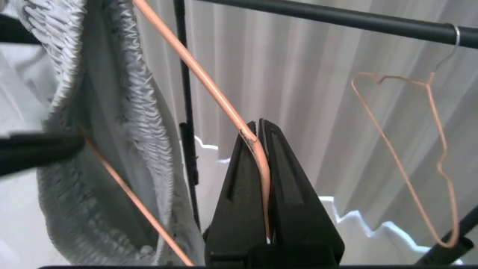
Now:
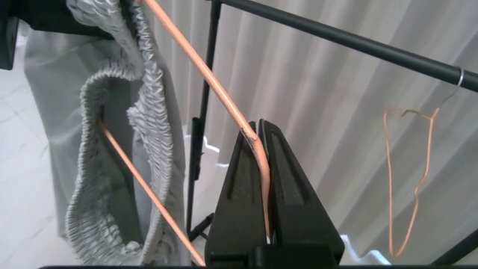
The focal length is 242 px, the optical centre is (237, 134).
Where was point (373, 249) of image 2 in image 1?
[386, 221]
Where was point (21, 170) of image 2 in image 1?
[17, 205]
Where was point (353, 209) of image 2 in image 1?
[359, 185]
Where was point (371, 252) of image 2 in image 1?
[384, 224]
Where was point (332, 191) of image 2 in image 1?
[335, 171]
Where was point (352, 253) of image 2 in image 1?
[365, 227]
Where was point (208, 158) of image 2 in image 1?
[206, 157]
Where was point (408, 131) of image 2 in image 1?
[402, 98]
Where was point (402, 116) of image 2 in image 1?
[394, 84]
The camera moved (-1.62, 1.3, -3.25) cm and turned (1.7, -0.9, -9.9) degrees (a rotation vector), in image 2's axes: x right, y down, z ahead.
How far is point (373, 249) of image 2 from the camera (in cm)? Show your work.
Same point in image 1: (386, 221)
Lens distortion: small
Without the rotation = (386, 221) rotated by (-1.7, 0.9, 9.9) degrees = (375, 255)
Parallax in y = 255 - 249 = 6 px, too small to triangulate
Depth ≈ 126.6 cm
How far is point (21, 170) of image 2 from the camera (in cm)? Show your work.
Same point in image 1: (17, 205)
Lens distortion: small
Without the rotation = (17, 205) rotated by (-1.7, 0.9, 9.9) degrees = (13, 173)
Parallax in x = 13 - 21 = -8 px, too small to triangulate
Depth ≈ 136.5 cm
